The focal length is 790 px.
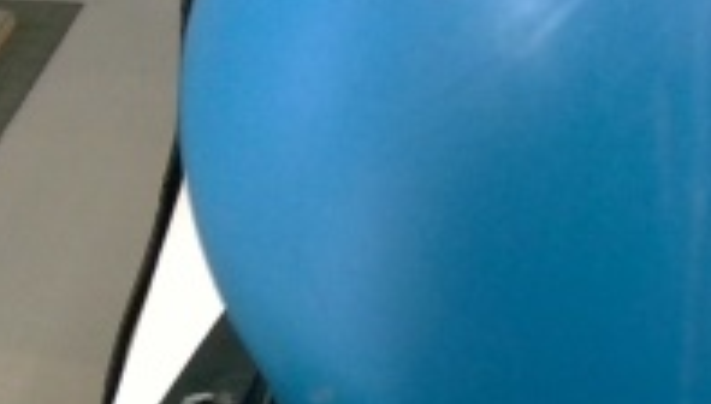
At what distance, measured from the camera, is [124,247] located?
51.00 inches

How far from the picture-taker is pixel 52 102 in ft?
5.11

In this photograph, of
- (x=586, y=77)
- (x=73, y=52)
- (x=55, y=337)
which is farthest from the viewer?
(x=73, y=52)

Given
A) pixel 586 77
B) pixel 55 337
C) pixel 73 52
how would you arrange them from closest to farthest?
pixel 586 77, pixel 55 337, pixel 73 52

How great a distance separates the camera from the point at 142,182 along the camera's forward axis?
139.6 centimetres

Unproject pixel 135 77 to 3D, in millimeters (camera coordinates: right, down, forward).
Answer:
(-422, -236, 1606)

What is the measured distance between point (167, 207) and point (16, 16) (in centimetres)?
152.7

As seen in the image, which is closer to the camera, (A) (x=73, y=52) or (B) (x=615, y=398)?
(B) (x=615, y=398)

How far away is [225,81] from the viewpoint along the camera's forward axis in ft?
0.17

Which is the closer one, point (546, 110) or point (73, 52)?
point (546, 110)

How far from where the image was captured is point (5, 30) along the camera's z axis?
1.71 m

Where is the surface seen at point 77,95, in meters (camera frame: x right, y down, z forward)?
(-0.521, -0.196, 1.572)

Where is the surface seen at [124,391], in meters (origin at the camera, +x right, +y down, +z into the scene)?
(-0.094, 0.078, 0.325)

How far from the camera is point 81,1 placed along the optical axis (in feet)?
5.91

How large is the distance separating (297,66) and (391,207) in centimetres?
1.0

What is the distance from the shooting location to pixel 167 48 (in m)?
1.67

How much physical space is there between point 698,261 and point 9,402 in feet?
3.94

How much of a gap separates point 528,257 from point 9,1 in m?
1.96

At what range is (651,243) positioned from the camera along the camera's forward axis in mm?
44

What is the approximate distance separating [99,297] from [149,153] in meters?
0.32

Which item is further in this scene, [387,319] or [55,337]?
[55,337]

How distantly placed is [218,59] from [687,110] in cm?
2.9

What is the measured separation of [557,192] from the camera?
0.146 feet
